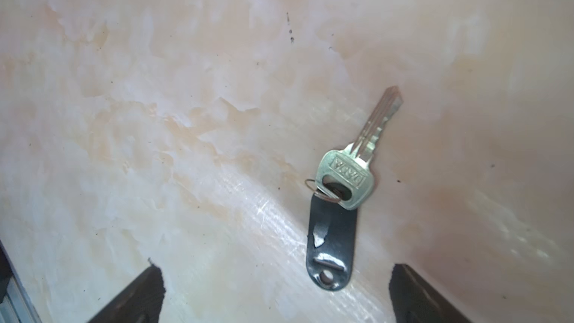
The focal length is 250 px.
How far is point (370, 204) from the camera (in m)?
0.12
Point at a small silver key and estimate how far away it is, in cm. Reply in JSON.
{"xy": [344, 169], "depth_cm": 12.0}
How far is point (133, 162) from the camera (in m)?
0.18
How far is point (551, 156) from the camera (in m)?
0.09
